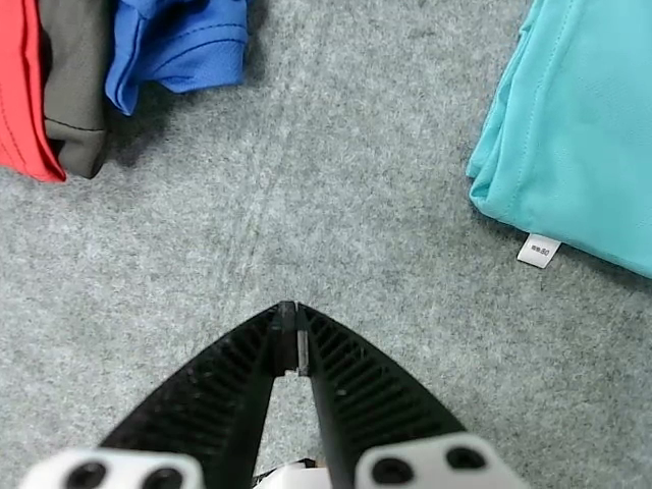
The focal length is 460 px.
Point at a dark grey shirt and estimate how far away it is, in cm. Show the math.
Position in the image: (76, 82)
Edge pixels: (44, 89), (102, 89)
Apparent span = 102 - 44 = 58 px
Actual span ~ 2.4 cm
Depth = focal length * actual span / apparent span = 460 * 2.4 / 58 = 19.0 cm
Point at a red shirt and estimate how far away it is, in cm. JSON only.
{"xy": [20, 92], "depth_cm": 17.9}
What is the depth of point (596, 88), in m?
0.20
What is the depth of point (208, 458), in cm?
7.8
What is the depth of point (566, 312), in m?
0.22
